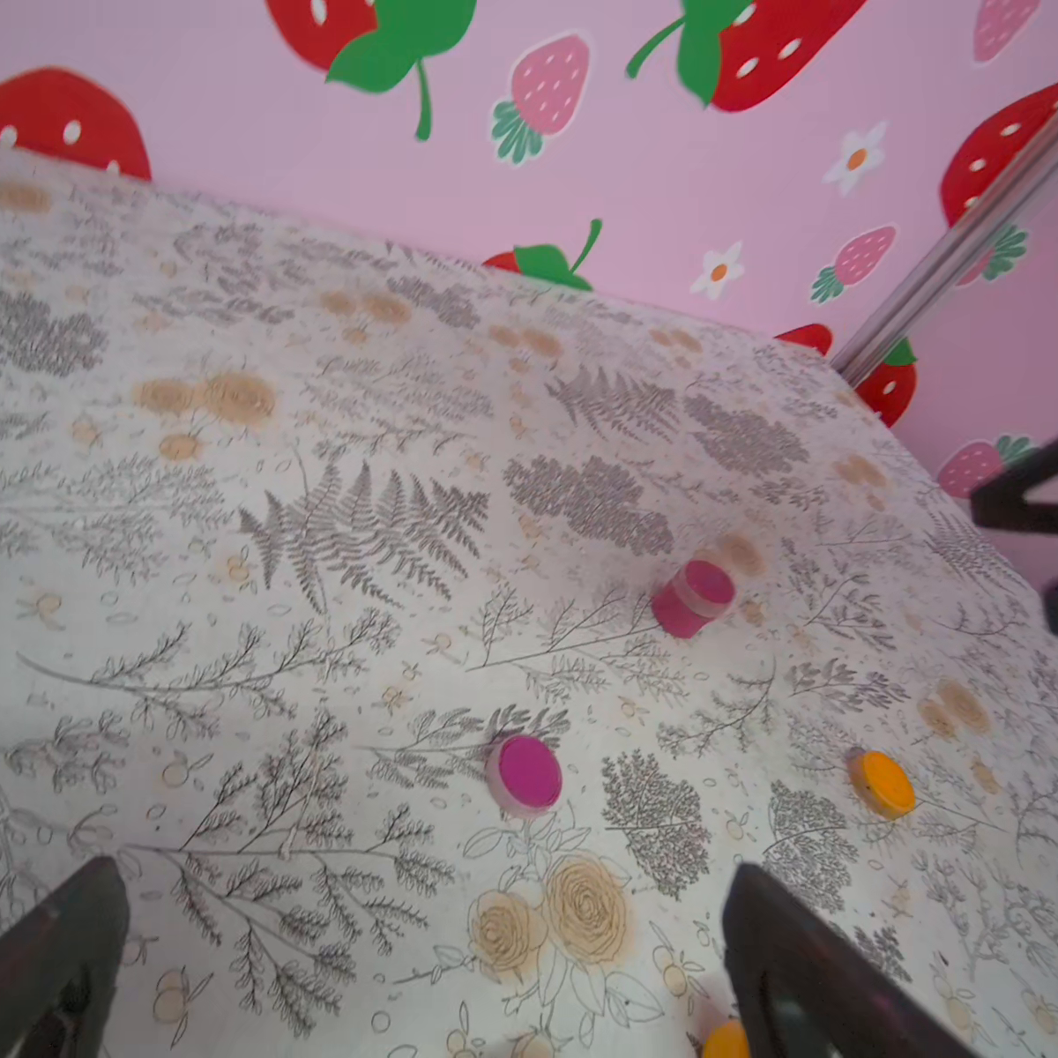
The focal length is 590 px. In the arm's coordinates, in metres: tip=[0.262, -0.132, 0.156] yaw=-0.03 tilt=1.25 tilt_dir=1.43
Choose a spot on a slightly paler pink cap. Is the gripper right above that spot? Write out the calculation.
Slightly paler pink cap: at (708, 580)
Spot straight below the gripper: (306, 1017)
Offset right in the image ~ 0.188 m
Offset up in the image ~ 0.185 m
Image right, in the arm's axes = (cos(yaw), sin(yaw)) = (cos(-0.03), sin(-0.03)) = (1.000, -0.030)
Image up, in the arm's axes = (-sin(yaw), cos(yaw)) = (0.030, 1.000)
Move = offset right * image right + offset up * image up = 0.188 * (1.000, -0.030) + 0.185 * (0.030, 1.000) = (0.194, 0.179) m
Goal = tip + move = (0.262, -0.132) + (0.194, 0.179) = (0.456, 0.047) m
Distance to move = sqrt(0.194**2 + 0.179**2) = 0.264 m
Lined up (within 0.02 m)? 0.264 >= 0.02, so no
